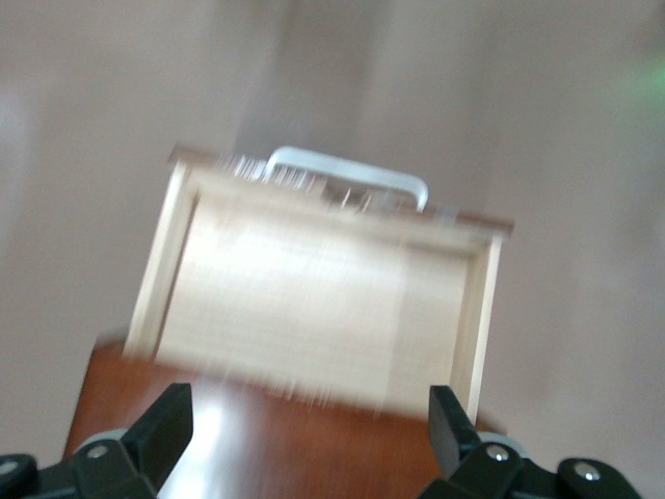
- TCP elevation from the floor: 38 centimeters
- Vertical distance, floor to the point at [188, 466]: 21 centimeters
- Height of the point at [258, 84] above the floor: 0 centimeters
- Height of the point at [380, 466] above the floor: 22 centimeters
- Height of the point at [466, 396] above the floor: 17 centimeters
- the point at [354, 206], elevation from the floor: 16 centimeters
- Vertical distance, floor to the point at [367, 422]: 22 centimeters
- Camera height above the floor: 54 centimeters
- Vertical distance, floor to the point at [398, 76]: 0 centimeters
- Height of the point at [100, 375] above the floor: 21 centimeters
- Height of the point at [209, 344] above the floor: 13 centimeters
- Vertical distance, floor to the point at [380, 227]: 14 centimeters
